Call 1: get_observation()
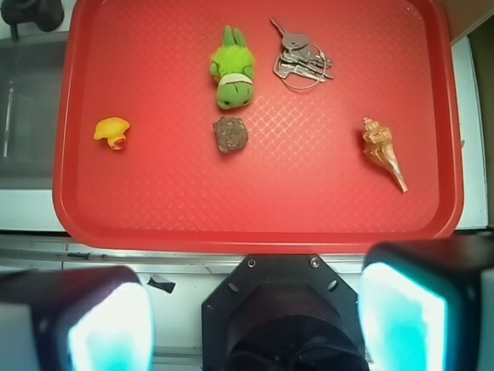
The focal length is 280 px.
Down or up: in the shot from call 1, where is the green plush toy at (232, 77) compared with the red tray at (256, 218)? Up
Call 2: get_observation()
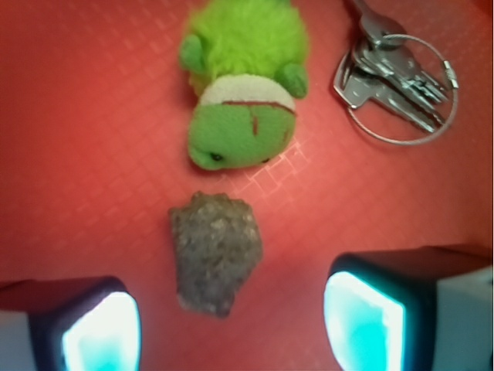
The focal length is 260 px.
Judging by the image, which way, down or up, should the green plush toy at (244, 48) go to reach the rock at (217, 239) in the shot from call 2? Down
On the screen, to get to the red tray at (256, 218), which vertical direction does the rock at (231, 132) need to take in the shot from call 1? Down
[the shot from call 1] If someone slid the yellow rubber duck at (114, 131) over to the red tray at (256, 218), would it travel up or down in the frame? Down
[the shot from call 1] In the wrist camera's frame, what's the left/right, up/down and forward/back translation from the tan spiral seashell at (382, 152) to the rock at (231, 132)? 15cm left, then 2cm up, then 1cm back
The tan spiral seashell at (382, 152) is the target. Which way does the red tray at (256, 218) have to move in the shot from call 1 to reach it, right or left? Right
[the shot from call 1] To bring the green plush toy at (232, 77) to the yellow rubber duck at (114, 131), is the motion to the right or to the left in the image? Left
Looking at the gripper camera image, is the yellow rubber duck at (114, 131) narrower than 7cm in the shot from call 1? Yes
